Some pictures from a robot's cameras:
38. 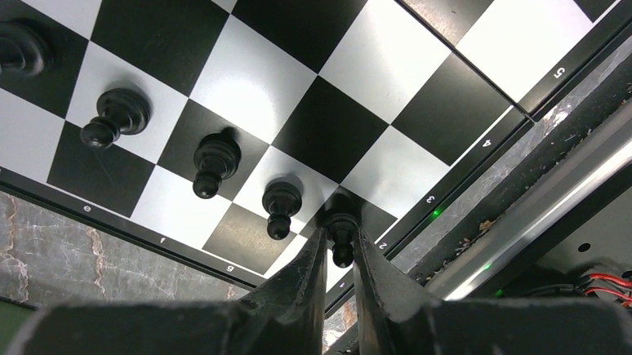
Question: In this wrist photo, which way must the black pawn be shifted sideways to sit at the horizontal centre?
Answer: right

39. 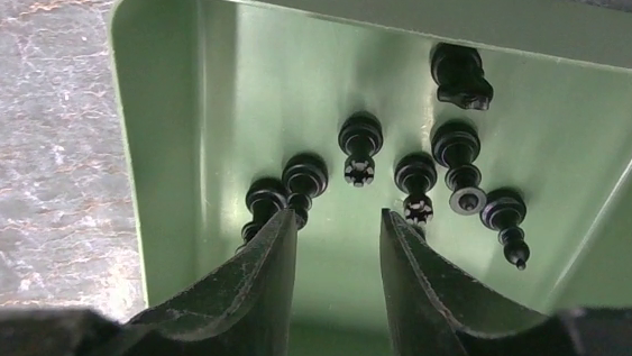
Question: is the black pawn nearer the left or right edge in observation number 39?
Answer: right

